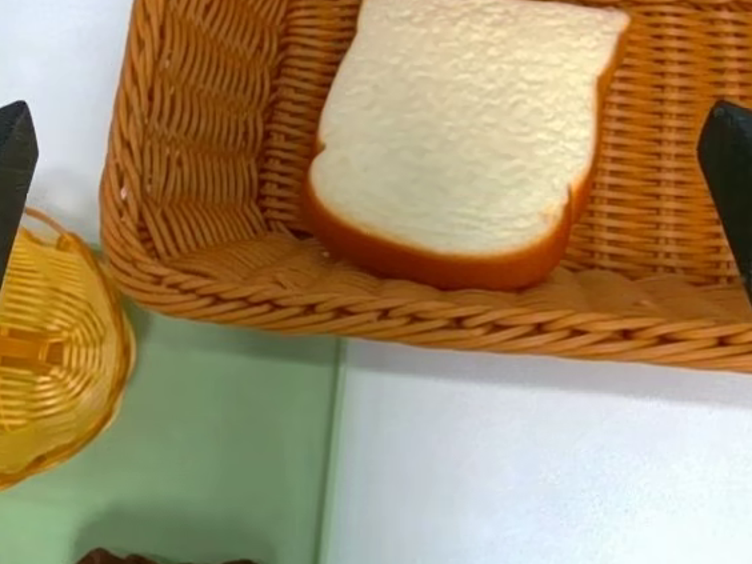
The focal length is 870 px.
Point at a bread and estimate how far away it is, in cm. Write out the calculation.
Location: (458, 126)
Endpoints: (326, 101), (592, 164)
Apparent span = √((592 − 326)² + (164 − 101)²) = 273 px
Physical span ≈ 10.1 cm
Depth = focal length × physical span / apparent span = 870 × 10.1 / 273 = 32.2 cm
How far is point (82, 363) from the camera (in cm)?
37.4
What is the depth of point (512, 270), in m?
0.293
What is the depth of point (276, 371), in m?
0.374
